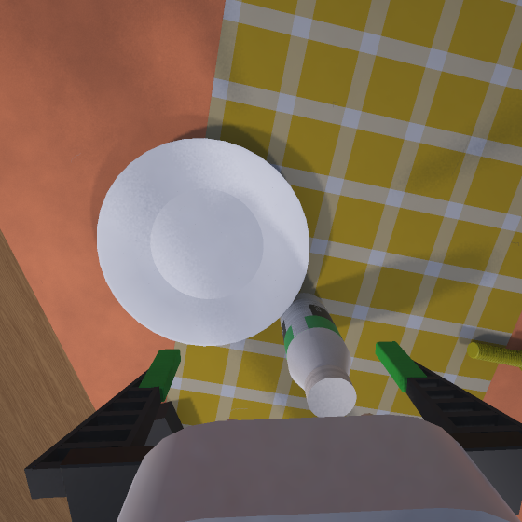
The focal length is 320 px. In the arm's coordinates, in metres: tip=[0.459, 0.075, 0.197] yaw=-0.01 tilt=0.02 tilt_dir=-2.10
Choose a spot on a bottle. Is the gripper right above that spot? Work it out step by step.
Bottle: pixel (318, 357)
Spot straight below the gripper: (267, 268)
Error right in the image ≈ 0.029 m
Error up in the image ≈ -0.035 m
Image right, in the arm's axes = (cos(yaw), sin(yaw)) = (cos(-0.01), sin(-0.01)) = (1.000, -0.010)
Image up, in the arm's axes = (-sin(yaw), cos(yaw)) = (0.010, 1.000)
Move = error right × image right + error up × image up = 0.029 × (1.000, -0.010) + (-0.035) × (0.010, 1.000) = (0.029, -0.035) m
Target = tip + move = (0.459, 0.075) + (0.029, -0.035) = (0.488, 0.040) m
Distance to move = √(0.029² + (-0.035)²) = 0.045 m
Lined up (within 0.02 m)? 0.045 ≥ 0.02, so no
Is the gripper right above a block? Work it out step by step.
Block: pixel (164, 424)
Spot straight below the gripper: (267, 268)
Error right in the image ≈ -0.105 m
Error up in the image ≈ -0.151 m
Image right, in the arm's axes = (cos(yaw), sin(yaw)) = (cos(-0.01), sin(-0.01)) = (1.000, -0.010)
Image up, in the arm's axes = (-sin(yaw), cos(yaw)) = (0.010, 1.000)
Move = error right × image right + error up × image up = -0.105 × (1.000, -0.010) + (-0.151) × (0.010, 1.000) = (-0.107, -0.150) m
Target = tip + move = (0.459, 0.075) + (-0.107, -0.150) = (0.352, -0.075) m
Distance to move = √((-0.107)² + (-0.150)²) = 0.184 m
Lined up (within 0.02 m)? 0.184 ≥ 0.02, so no
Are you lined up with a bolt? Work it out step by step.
Bolt: pixel (495, 354)
Spot straight below the gripper: (267, 268)
Error right in the image ≈ 0.216 m
Error up in the image ≈ -0.089 m
Image right, in the arm's axes = (cos(yaw), sin(yaw)) = (cos(-0.01), sin(-0.01)) = (1.000, -0.010)
Image up, in the arm's axes = (-sin(yaw), cos(yaw)) = (0.010, 1.000)
Move = error right × image right + error up × image up = 0.216 × (1.000, -0.010) + (-0.089) × (0.010, 1.000) = (0.215, -0.091) m
Target = tip + move = (0.459, 0.075) + (0.215, -0.091) = (0.674, -0.016) m
Distance to move = √(0.215² + (-0.091)²) = 0.233 m
Lined up (within 0.02 m)? 0.233 ≥ 0.02, so no
